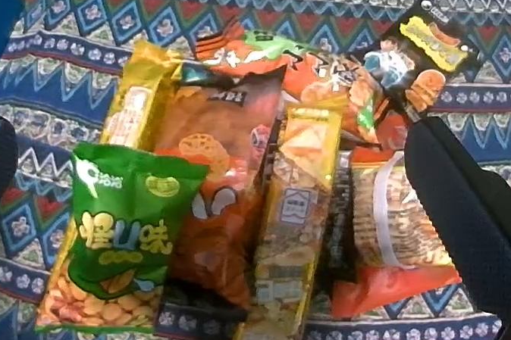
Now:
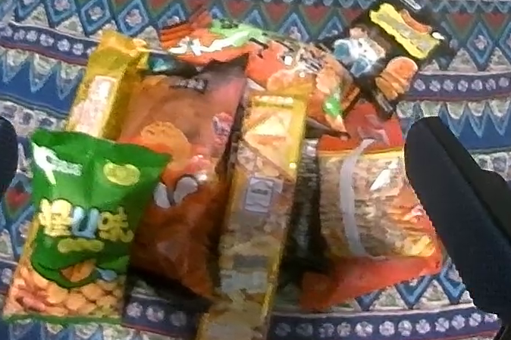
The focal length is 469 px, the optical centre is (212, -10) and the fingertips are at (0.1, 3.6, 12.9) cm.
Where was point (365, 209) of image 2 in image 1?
[398, 220]
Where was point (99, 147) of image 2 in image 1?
[140, 160]
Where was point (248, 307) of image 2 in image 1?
[283, 316]
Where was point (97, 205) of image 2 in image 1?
[139, 218]
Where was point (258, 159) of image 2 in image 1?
[294, 170]
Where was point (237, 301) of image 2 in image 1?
[273, 310]
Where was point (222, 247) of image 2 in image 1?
[258, 258]
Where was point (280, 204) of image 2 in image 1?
[315, 215]
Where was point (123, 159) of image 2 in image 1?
[164, 172]
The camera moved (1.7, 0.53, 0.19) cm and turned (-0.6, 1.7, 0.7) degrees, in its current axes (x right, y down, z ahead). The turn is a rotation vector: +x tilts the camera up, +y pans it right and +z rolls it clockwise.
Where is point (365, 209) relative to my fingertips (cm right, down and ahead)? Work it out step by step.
In image 1: (398, 220)
Lens distortion: too large to triangulate
Estimated depth: about 24.2 cm
Right of the camera: about 8.9 cm
Down from the camera: about 12.8 cm
From the fingertips = (right, down, depth) - fingertips = (8.9, 12.8, 24.2) - (0.1, 3.6, 12.9) = (8.8, 9.2, 11.3) cm
Between the fingers? no
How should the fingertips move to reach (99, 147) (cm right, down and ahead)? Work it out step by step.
In image 1: (140, 160)
Lens distortion: too large to triangulate
Estimated depth: about 24.8 cm
Right of the camera: about -6.4 cm
Down from the camera: about 8.8 cm
From the fingertips = (right, down, depth) - fingertips = (-6.4, 8.8, 24.8) - (0.1, 3.6, 12.9) = (-6.5, 5.2, 11.9) cm
Between the fingers? no
